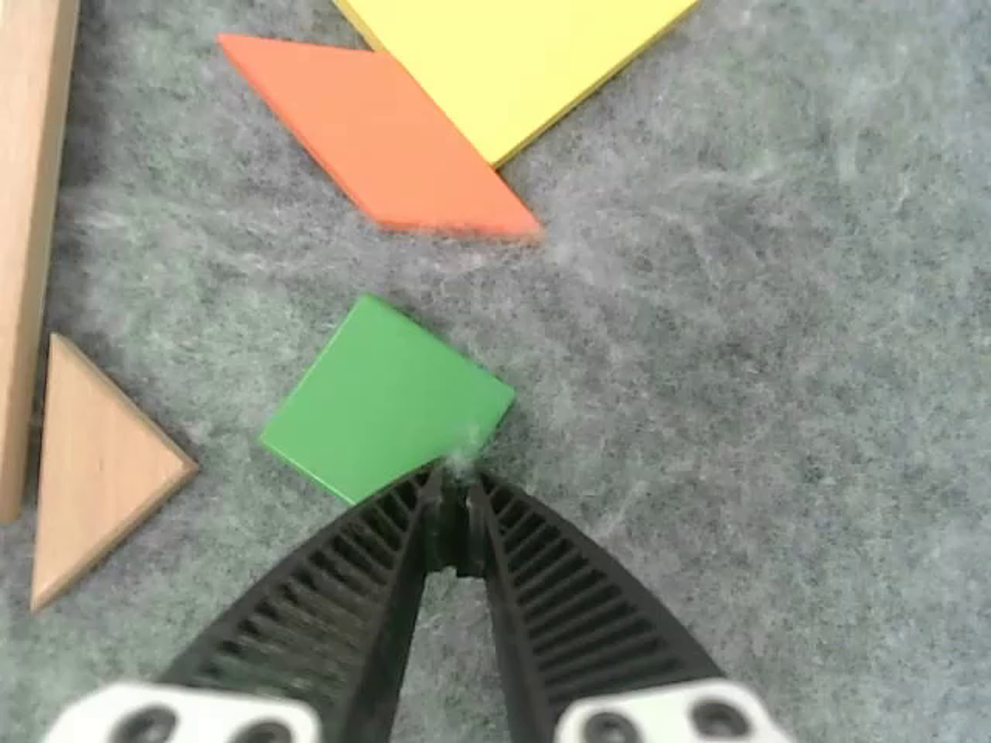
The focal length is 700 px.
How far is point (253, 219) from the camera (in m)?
0.14
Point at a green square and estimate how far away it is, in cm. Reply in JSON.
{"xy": [389, 400], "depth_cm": 13.2}
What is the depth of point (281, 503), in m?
0.13
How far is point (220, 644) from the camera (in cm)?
8.2
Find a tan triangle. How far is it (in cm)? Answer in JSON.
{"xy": [93, 466], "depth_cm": 12.7}
